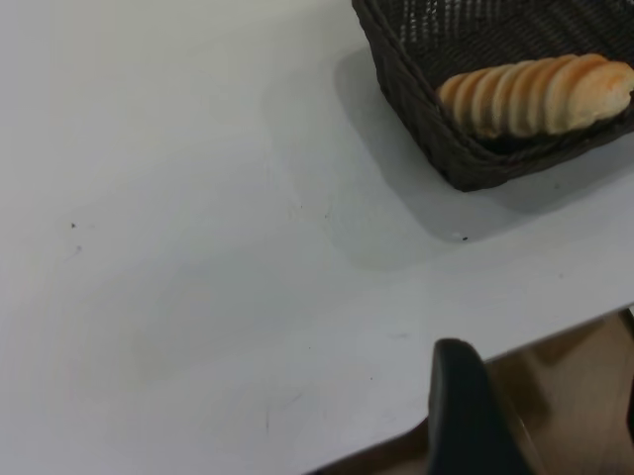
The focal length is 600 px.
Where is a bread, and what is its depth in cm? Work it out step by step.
Position in the image: (539, 94)
Edge pixels: (532, 60), (543, 134)
Span in the image = √((543 - 532)² + (134 - 60)²) = 75 px
Real span ≈ 4.9 cm
Distance = focal length × real span / span in the image = 600 × 4.9 / 75 = 39.2 cm
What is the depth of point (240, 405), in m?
0.408
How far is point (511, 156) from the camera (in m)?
0.372
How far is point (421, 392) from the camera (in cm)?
10.3
